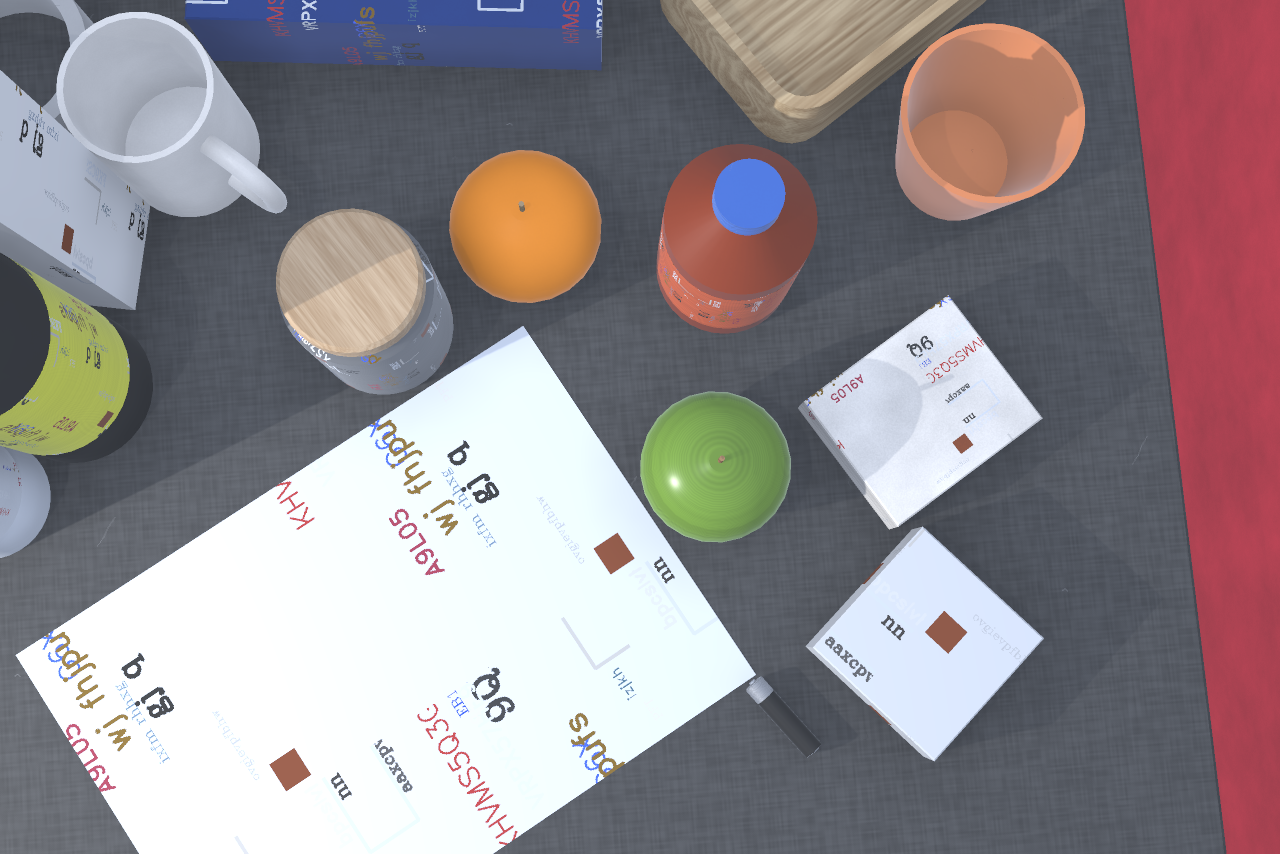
Q: At what distance from the camera does the jar at (364,301) appear?
Options: 47.3 inches | 27.1 inches
A: 27.1 inches
Q: How far is the box at (924,643) from where the picture was taken?
Options: 30.2 inches | 20.1 inches
A: 30.2 inches
Q: What's the distance to the bottle at (734,237) from the camera position?
Options: 27.1 inches | 48.9 inches
A: 27.1 inches
Q: Can you tell how far the spot at pixel (42,666) is from the camera?
Options: 30.8 inches | 15.1 inches | 63.0 inches | 7.4 inches
A: 30.8 inches
Q: I'd like the distance from the camera to the spot at pixel (465,611).
Options: 68.6 inches | 31.2 inches | 101.7 inches | 46.2 inches
A: 31.2 inches
Q: Need to know if the spot at pixel (513,773) is further from the camera than the spot at pixel (1243,73).
Options: No | Yes
A: No
Q: what depth is the spot at pixel (424,522) at
Options: 31.3 inches | 15.5 inches
A: 31.3 inches
Q: Find the depth of the spot at pixel (1160,759).
Options: 31.2 inches | 11.2 inches | 18.7 inches
A: 31.2 inches
